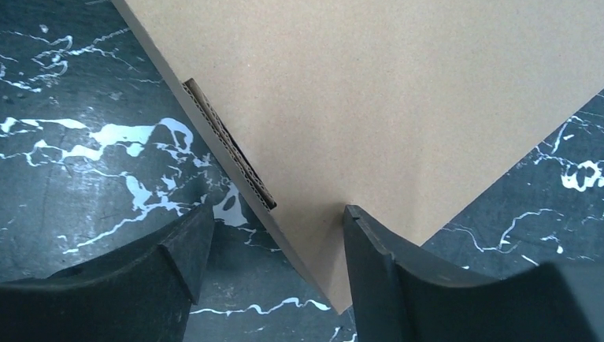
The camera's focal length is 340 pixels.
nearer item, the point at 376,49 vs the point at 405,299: the point at 405,299
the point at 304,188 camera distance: 14.4 cm
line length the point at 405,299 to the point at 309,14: 11.6 cm
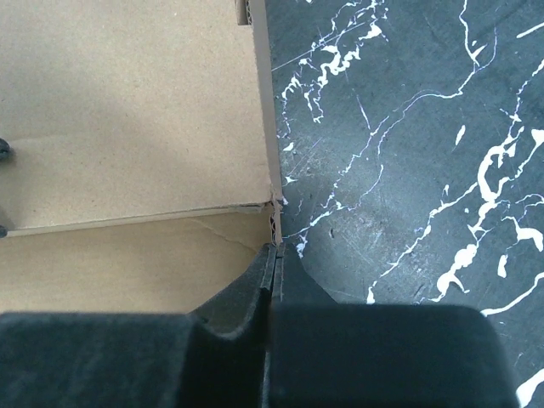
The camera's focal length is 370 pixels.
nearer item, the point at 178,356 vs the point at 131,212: the point at 178,356
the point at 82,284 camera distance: 17.9 cm
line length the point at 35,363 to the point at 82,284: 16.6 cm
